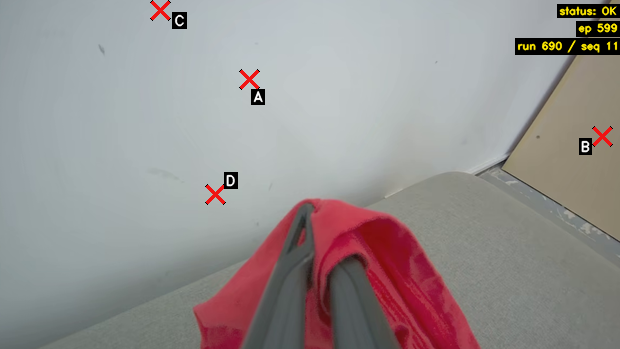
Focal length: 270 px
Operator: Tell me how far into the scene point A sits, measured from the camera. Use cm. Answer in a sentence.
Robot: By my estimate, point A is 33.5 centimetres from the camera.
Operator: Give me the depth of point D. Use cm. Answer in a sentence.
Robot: From the viewpoint of this photo, point D is 40.8 centimetres away.
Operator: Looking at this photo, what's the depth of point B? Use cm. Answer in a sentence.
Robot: Relative to the camera, point B sits at a depth of 86.0 centimetres.
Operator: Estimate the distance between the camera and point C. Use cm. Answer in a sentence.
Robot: The distance between the camera and point C comes out to 24.4 centimetres.
